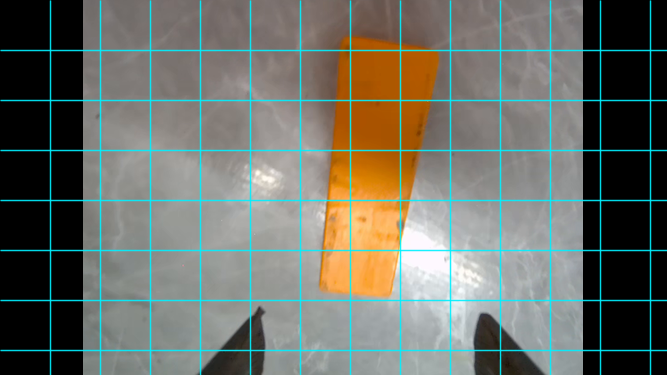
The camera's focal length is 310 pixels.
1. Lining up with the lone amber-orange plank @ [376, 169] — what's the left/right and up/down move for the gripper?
Approximately 0.2 cm right and 4.1 cm up.
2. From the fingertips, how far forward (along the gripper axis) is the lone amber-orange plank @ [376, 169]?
Approximately 2.4 cm.
